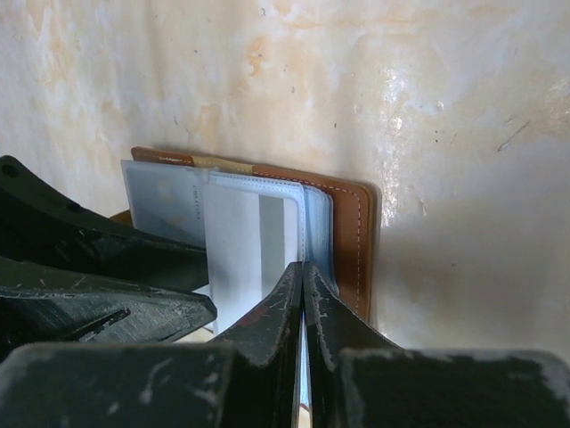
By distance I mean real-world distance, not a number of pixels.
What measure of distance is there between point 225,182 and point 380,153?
0.240 feet

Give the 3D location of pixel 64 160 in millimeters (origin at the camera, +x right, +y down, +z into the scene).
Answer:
(-196, -48, 358)

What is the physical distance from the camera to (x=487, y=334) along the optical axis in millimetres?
109

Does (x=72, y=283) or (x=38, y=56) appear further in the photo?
(x=38, y=56)

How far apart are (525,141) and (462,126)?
0.053 ft

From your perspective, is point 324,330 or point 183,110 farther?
point 183,110

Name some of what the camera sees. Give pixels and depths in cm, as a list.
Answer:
- bench [517, 178]: 9.3 cm

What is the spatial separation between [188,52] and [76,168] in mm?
213

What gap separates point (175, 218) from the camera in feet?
0.675

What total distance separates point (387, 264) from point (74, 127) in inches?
11.38

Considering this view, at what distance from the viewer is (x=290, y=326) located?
0.292 feet

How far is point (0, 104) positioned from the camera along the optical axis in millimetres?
484

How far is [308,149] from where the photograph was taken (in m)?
0.142

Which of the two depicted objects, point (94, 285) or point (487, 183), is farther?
point (94, 285)

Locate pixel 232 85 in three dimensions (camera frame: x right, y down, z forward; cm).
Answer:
(-2.1, -5.4, 16.4)

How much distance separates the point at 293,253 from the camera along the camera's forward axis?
0.152 m

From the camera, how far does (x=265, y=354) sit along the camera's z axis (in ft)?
0.220

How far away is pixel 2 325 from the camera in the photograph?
0.167m
